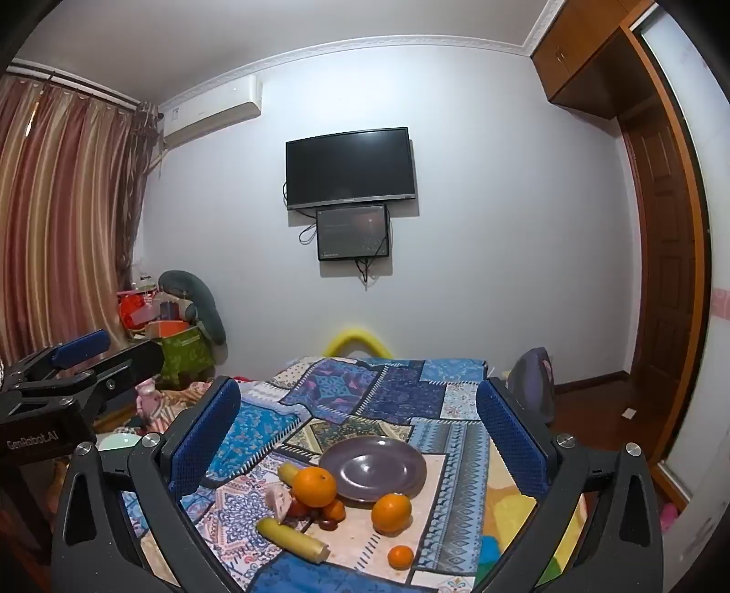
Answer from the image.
straight-line distance pixel <387, 432> to pixel <193, 400> (m) = 0.82
estimated 3D distance, pixel <367, 354> to pixel <247, 168> (m) = 1.40
estimated 3D distance, pixel <579, 217> to pixel <529, 189> (m) = 0.41
pixel <579, 217> distance from viewpoint (m) = 1.33
farther one between pixel <193, 400> and pixel <367, 354> = pixel <367, 354>
which nearer pixel <387, 432> or pixel <247, 168> = pixel <387, 432>
pixel <529, 189> z distance from camera (m) = 1.37
